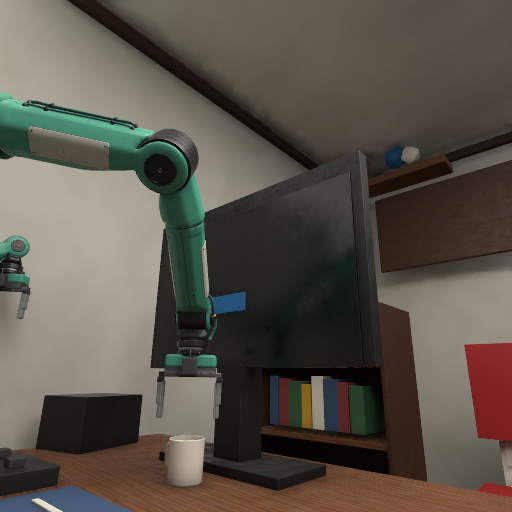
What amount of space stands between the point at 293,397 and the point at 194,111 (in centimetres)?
157.4

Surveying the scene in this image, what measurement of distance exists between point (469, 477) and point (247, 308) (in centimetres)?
217.1

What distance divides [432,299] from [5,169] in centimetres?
256.5

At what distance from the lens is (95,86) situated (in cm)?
164.8

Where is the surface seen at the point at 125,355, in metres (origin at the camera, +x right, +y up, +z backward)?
(-0.521, -0.397, -1.512)

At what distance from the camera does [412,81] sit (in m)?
2.200

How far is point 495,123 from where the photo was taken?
2.549 metres

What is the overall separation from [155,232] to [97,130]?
1.107 meters

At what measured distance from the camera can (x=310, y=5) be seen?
1.760 m

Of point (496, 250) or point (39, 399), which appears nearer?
point (39, 399)

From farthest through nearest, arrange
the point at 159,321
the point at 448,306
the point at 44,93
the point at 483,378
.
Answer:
the point at 448,306
the point at 483,378
the point at 44,93
the point at 159,321

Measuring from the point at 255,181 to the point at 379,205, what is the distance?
108.5cm

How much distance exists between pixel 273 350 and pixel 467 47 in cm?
199.0

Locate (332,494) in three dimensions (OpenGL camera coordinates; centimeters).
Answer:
(14.7, -45.7, -72.7)

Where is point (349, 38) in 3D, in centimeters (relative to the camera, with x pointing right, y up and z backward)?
(47.6, 110.7, -192.8)

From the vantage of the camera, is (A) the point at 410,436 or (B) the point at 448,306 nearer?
(A) the point at 410,436

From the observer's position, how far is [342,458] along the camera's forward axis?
1792mm

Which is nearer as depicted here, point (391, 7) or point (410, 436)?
point (410, 436)

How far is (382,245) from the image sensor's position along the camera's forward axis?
2.807 meters

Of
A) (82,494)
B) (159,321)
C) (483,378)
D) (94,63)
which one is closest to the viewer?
(82,494)

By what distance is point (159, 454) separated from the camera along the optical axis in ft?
3.275

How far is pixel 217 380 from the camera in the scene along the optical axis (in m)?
0.836

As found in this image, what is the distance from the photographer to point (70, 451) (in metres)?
1.066
